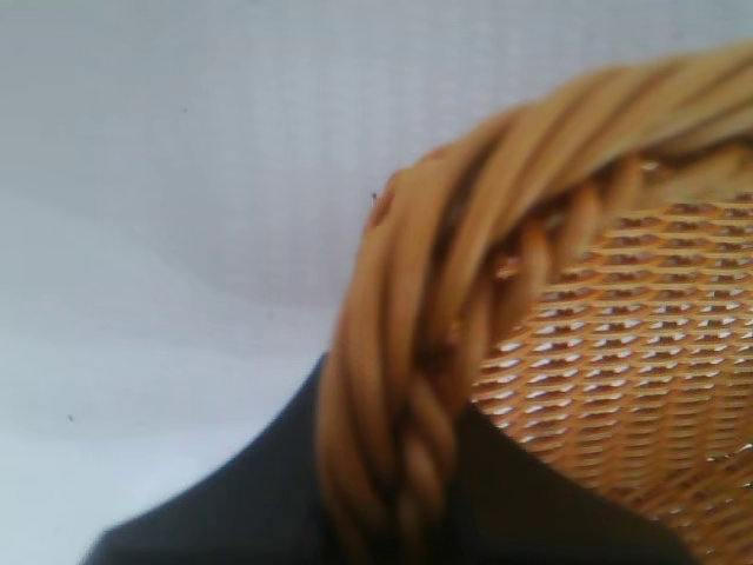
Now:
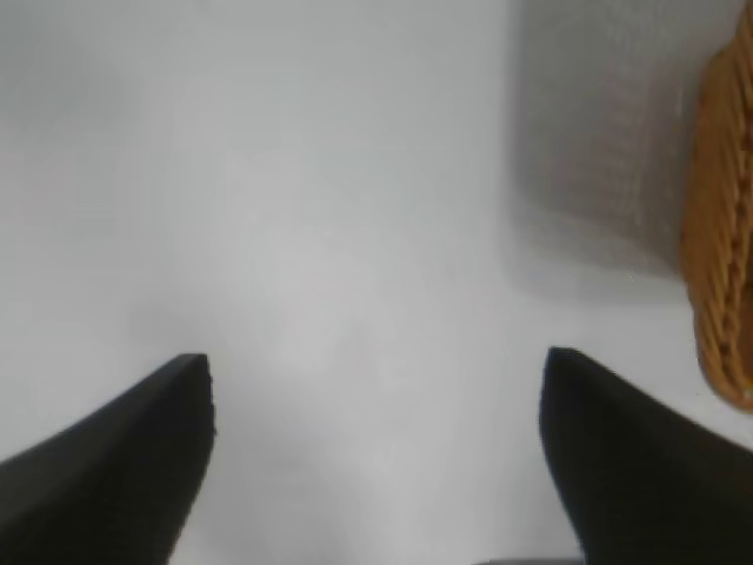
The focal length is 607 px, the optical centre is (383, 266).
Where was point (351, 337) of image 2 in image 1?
out of view
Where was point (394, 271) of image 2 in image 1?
out of view
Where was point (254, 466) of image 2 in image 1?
out of view
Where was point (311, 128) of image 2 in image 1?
out of view
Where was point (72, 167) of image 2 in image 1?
out of view
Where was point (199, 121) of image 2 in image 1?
out of view
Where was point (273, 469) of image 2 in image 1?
out of view
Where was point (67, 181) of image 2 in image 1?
out of view
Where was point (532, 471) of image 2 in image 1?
out of view
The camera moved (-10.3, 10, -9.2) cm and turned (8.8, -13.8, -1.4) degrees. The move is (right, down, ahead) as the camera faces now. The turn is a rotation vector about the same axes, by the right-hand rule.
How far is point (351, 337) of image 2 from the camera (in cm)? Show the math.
Match in image 1: out of view, so can't triangulate
Depth ≈ 32.5 cm
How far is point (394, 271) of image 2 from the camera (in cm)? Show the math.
Match in image 1: out of view, so can't triangulate
Depth ≈ 31.7 cm
